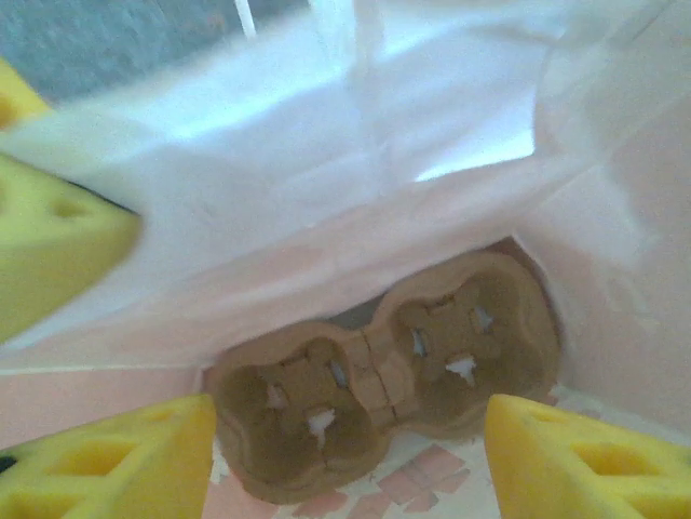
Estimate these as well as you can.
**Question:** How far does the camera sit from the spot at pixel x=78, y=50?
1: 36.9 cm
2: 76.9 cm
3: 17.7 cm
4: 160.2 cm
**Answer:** 1: 36.9 cm

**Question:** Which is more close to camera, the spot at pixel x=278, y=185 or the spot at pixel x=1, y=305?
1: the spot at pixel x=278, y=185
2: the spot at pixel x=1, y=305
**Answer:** 2: the spot at pixel x=1, y=305

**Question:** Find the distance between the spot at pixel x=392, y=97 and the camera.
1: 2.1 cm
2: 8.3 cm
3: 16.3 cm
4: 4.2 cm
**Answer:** 2: 8.3 cm

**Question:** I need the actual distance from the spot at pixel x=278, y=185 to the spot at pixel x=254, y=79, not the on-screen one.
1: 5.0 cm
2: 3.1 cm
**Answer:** 2: 3.1 cm

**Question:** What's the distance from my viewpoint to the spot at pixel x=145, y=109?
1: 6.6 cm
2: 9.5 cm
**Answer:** 1: 6.6 cm

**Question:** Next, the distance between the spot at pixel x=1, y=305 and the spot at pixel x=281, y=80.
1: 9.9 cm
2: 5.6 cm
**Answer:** 2: 5.6 cm

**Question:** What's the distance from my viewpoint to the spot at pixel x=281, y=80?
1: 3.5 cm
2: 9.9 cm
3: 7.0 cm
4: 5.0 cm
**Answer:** 3: 7.0 cm

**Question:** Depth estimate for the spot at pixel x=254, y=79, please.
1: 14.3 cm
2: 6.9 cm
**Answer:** 2: 6.9 cm

